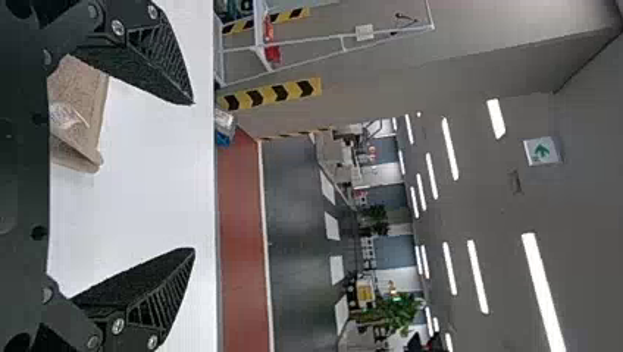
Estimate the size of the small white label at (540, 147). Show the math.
Physical span ≈ 23.3 cm
Opposite edges: (539, 137), (544, 163)
Span in the image = √((544 - 539)² + (163 - 137)²) = 26 px
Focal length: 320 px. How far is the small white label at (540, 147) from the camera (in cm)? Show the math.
Distance from the camera = focal length · physical span / span in the image = 320 · 23.3 / 26 = 286.8 cm
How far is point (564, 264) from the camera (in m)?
2.962
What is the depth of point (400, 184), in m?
14.180
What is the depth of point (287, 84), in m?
2.327
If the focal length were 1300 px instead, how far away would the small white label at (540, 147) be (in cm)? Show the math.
Distance from the camera = focal length · physical span / span in the image = 1300 · 23.3 / 26 = 1165.0 cm
